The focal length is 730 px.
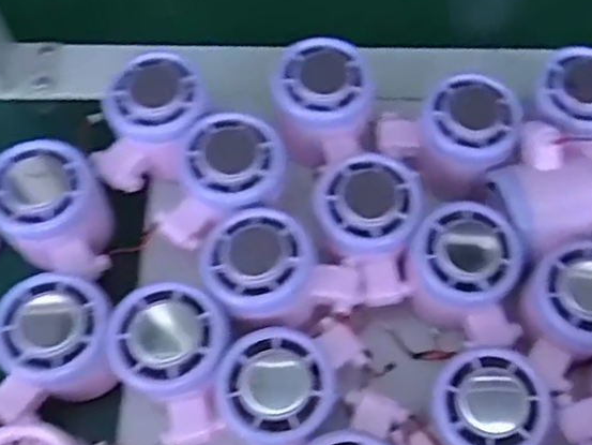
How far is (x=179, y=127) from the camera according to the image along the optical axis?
40.4 cm

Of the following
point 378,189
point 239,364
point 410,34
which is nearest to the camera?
point 239,364

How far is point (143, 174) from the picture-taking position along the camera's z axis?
0.43 m

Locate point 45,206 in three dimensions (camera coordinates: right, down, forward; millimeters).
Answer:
(-129, -7, 395)

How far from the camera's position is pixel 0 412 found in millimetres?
366

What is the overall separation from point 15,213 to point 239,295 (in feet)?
0.42

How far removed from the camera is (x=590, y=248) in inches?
14.39

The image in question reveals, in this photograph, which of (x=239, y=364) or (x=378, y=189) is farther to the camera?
(x=378, y=189)

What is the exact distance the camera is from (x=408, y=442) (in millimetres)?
346

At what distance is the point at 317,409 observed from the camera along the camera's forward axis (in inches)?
13.09

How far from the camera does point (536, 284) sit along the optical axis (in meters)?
0.36

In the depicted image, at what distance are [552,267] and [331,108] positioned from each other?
0.477 ft

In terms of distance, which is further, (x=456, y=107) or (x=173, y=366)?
(x=456, y=107)

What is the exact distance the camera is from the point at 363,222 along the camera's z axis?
37.4 centimetres

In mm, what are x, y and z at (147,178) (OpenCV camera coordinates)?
(-85, -25, 434)

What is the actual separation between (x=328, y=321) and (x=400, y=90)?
0.19 meters

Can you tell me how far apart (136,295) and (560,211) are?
22.4cm

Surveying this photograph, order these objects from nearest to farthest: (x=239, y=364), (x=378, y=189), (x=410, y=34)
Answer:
(x=239, y=364) → (x=378, y=189) → (x=410, y=34)

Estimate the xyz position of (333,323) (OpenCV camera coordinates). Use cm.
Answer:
(2.0, 5.2, 37.5)

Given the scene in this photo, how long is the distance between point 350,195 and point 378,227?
2.2cm

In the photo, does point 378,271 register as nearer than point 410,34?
Yes

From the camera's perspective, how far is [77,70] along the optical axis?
0.50 m

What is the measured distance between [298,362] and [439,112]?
160 mm
